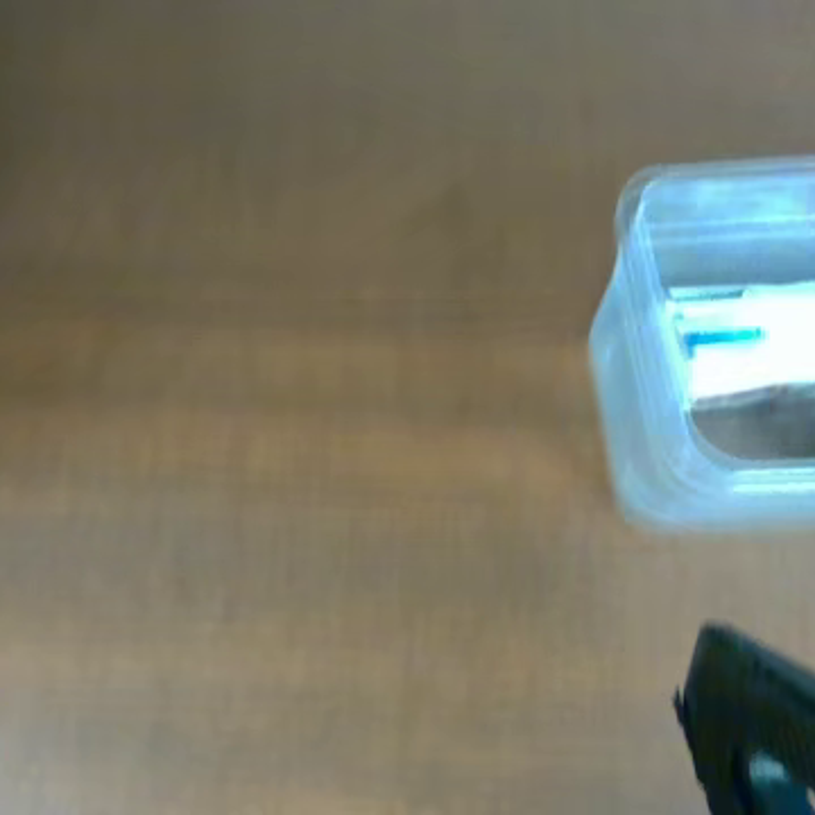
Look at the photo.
The container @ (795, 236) is positioned to the gripper's right.
Along the camera's viewing axis, the container is 0.324 m out.
